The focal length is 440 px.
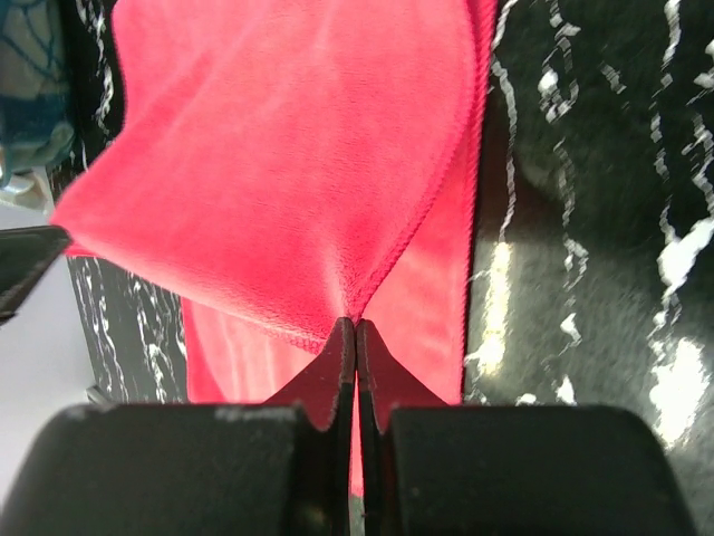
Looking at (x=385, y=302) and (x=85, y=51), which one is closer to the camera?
(x=385, y=302)

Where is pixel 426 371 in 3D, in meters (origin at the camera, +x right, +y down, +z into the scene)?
(0.038, 0.057, 0.255)

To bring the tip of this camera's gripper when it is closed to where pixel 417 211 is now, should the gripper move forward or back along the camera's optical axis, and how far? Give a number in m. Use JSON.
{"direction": "forward", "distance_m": 0.032}

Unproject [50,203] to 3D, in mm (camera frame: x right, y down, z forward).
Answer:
(-441, -98, 614)

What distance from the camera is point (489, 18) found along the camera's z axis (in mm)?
184

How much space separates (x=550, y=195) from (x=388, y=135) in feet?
0.250

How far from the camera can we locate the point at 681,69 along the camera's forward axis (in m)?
0.149

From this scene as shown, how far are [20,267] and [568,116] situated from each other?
0.341 m

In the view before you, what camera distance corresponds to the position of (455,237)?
221mm

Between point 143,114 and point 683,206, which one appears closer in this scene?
point 683,206

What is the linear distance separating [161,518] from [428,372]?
23.5cm

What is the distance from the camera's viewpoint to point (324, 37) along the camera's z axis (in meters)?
0.221

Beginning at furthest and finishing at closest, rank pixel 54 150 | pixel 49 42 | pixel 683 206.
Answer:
pixel 54 150, pixel 49 42, pixel 683 206

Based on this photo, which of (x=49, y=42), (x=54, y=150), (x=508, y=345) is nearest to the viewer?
(x=508, y=345)

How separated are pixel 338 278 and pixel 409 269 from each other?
0.266ft

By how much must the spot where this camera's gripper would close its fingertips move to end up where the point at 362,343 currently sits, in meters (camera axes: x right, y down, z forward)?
(0.002, 0.000, -0.030)

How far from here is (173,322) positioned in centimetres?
45.8

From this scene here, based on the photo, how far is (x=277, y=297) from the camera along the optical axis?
0.609 ft

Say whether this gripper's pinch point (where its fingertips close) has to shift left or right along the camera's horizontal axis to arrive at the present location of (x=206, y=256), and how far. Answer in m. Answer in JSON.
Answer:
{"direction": "left", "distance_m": 0.078}

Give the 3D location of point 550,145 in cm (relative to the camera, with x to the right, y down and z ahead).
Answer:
(7.9, -5.3, 18.2)

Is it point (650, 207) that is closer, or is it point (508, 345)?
point (650, 207)

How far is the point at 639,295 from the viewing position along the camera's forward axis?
175 millimetres

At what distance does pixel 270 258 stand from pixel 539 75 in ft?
0.458

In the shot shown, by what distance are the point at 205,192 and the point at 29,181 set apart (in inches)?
19.11

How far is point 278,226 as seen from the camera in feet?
0.700

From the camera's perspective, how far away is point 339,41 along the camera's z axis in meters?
0.215

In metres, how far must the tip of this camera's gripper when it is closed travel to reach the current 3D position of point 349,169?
0.088
